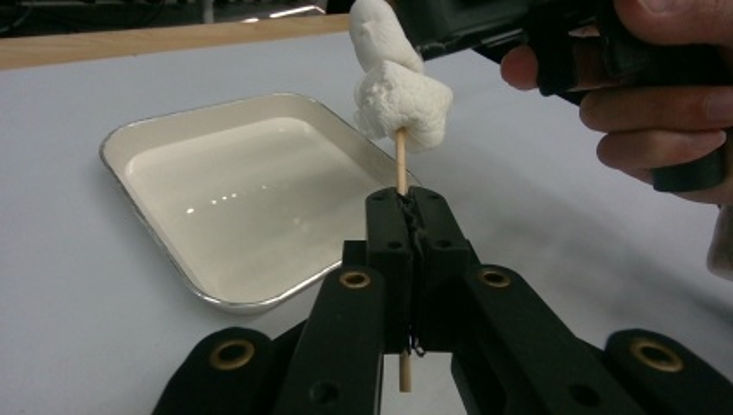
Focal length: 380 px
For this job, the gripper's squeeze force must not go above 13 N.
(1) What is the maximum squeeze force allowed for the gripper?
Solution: 13 N
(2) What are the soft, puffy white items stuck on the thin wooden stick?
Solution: marshmallows
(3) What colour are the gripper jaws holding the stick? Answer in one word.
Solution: black
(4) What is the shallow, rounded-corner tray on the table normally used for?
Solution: holding or carrying items
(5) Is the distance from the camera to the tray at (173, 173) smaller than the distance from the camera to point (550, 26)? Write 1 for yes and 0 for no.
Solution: 0
